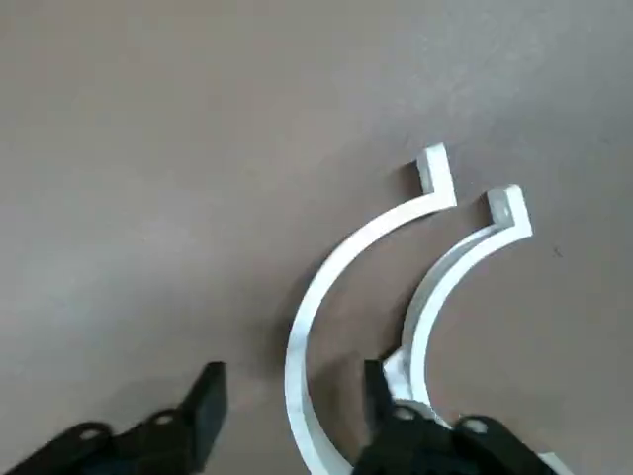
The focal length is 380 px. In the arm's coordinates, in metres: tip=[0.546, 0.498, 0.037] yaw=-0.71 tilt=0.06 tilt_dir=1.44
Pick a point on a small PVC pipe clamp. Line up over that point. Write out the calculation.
Small PVC pipe clamp: at (445, 283)
Going straight down, the gripper lands at: (299, 361)
Gap right in the picture: about 0.062 m
Gap up in the picture: about 0.035 m
Picture right, in the arm's axes = (cos(yaw), sin(yaw)) = (cos(-0.71), sin(-0.71)) = (0.758, -0.652)
Picture up, in the arm's axes = (-sin(yaw), cos(yaw)) = (0.652, 0.758)
Move = gap right * picture right + gap up * picture up = 0.062 * (0.758, -0.652) + 0.035 * (0.652, 0.758) = (0.070, -0.014) m
New position = tip + move = (0.546, 0.498) + (0.070, -0.014) = (0.616, 0.484) m
Distance to move = sqrt(0.070^2 + (-0.014)^2) = 0.071 m
Lined up already (within 0.02 m)? 0.071 >= 0.02, so no
